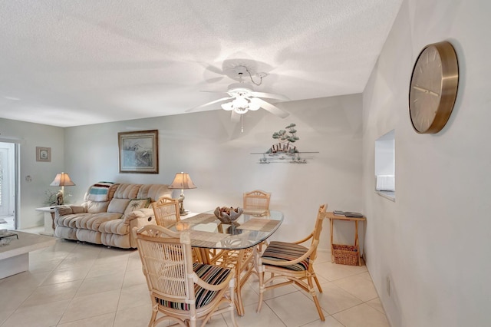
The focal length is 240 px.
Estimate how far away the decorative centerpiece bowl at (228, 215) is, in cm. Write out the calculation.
Endpoints: (213, 212), (242, 213)
Real span ≈ 31.9 cm
Span in the image = sqrt((242 - 213)^2 + (213 - 212)^2) = 29 px
Distance = focal length * real span / span in the image = 240 * 31.9 / 29 = 264.0 cm
